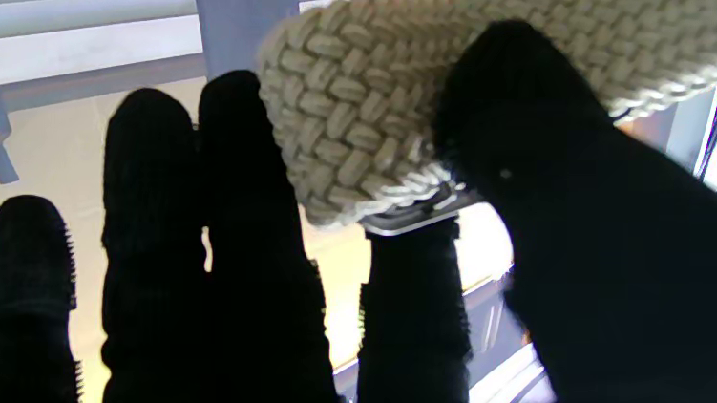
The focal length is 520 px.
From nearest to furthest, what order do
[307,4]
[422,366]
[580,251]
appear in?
[580,251] → [422,366] → [307,4]

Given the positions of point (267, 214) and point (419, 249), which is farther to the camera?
point (419, 249)

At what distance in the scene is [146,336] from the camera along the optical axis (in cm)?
8.7

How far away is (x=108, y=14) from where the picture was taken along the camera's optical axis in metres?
0.312

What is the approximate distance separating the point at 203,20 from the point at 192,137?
0.956ft

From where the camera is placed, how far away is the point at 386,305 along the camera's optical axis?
0.121 meters

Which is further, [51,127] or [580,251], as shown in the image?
[51,127]

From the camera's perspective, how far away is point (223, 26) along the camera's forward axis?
37.0cm

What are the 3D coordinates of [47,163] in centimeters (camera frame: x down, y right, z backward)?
(-2.5, -20.3, -31.1)

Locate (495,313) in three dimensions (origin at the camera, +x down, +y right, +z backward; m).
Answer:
(0.165, 0.195, -0.820)

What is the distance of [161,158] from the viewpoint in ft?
0.317

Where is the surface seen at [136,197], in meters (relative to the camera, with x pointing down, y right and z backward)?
(-0.001, -0.043, -0.095)

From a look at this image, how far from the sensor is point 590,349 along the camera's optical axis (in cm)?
6.2

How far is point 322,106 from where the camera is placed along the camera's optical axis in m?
0.090

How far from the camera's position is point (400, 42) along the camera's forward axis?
0.301 feet

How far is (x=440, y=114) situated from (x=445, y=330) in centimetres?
5.3

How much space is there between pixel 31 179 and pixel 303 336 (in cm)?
29.1

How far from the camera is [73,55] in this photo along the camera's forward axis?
304 millimetres

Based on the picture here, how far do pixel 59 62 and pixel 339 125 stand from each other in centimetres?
28.9

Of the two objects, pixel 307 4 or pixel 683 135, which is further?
pixel 683 135

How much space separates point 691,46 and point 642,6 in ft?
0.038

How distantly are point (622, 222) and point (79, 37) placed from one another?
1.091 ft

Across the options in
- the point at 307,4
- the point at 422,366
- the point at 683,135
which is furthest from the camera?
the point at 683,135
